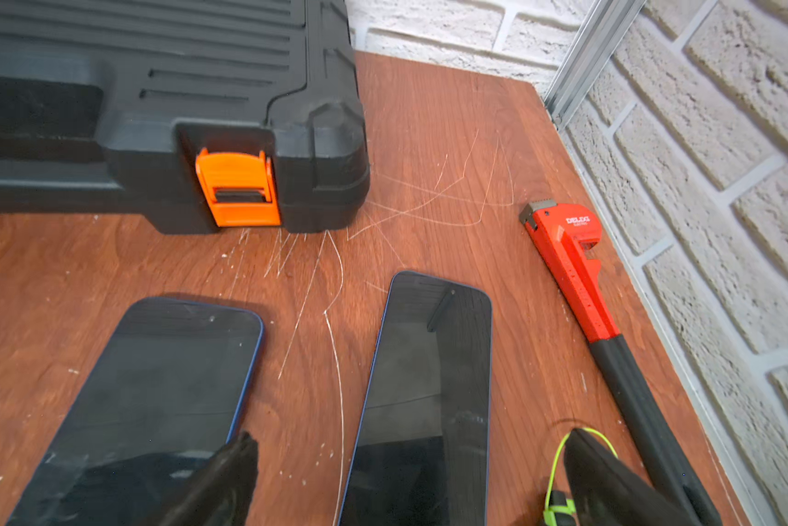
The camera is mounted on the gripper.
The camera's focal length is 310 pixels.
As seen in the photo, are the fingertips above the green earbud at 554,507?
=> yes
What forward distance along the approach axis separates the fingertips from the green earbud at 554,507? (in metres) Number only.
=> 0.031
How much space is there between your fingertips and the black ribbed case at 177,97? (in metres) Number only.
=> 0.180
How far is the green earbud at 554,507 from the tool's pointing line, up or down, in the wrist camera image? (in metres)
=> 0.086 down
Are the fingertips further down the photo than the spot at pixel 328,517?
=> no
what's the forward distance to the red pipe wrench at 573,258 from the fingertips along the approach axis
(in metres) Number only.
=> 0.166
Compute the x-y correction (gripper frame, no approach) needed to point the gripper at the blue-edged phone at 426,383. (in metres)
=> 0.007 right, 0.042 down
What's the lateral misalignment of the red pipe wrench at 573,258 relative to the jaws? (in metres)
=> 0.127 right
